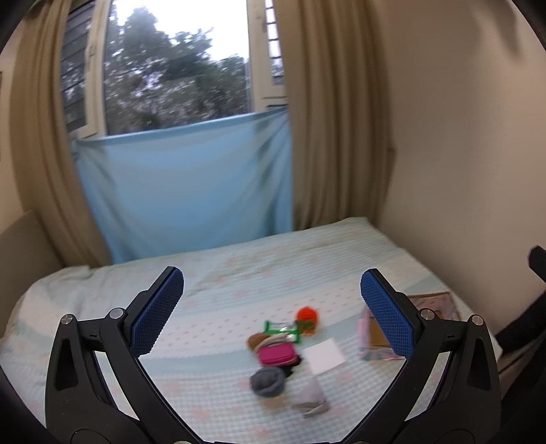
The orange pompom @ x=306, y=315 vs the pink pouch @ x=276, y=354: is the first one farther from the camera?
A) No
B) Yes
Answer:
B
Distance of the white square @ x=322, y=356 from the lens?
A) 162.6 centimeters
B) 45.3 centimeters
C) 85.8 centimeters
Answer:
B
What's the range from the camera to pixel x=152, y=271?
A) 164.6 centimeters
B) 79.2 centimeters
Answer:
B
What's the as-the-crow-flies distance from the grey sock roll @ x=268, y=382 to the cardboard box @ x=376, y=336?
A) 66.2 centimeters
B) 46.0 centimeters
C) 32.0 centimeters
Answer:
C
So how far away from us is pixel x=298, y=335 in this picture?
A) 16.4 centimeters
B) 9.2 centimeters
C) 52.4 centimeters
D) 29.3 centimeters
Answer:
C
